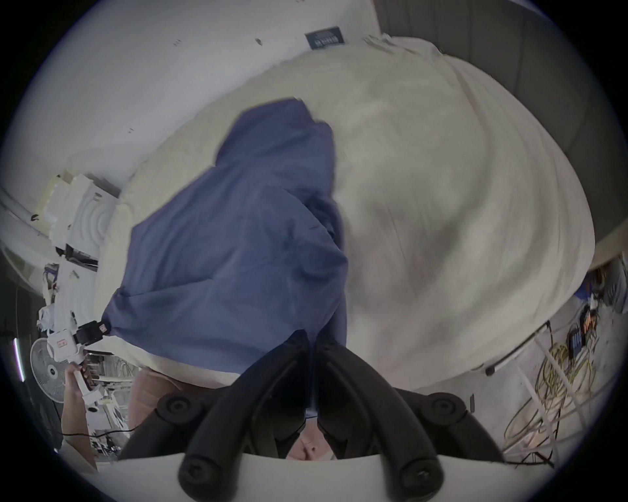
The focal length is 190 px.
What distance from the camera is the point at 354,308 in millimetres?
174

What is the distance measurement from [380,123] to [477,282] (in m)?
0.255

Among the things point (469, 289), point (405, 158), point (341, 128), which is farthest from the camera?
point (341, 128)

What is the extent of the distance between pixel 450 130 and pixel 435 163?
0.085m

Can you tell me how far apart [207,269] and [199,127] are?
625 millimetres

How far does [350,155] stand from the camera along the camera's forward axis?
233 mm

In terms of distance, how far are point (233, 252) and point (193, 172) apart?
318 millimetres

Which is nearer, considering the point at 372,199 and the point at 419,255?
the point at 419,255

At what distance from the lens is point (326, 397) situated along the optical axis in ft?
0.232

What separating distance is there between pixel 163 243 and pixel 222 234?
0.193m

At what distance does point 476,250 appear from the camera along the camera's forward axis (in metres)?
0.143

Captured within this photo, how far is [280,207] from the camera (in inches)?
8.33

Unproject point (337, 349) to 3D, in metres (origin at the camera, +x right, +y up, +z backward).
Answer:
(0.011, -0.047, -0.080)

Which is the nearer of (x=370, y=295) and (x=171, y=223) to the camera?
(x=370, y=295)

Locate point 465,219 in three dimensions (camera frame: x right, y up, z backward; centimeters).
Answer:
(16.3, 3.5, -15.5)

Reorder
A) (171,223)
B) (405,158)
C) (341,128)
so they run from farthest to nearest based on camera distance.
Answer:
(171,223) > (341,128) > (405,158)

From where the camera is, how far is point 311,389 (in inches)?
3.17

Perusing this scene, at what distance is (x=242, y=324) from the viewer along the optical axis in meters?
0.195

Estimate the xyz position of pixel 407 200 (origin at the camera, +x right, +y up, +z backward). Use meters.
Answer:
(0.105, 0.057, -0.188)

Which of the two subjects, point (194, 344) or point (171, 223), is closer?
point (194, 344)

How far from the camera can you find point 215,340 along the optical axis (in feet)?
0.655

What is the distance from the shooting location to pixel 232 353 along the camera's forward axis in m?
0.189

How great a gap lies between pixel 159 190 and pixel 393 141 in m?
0.644
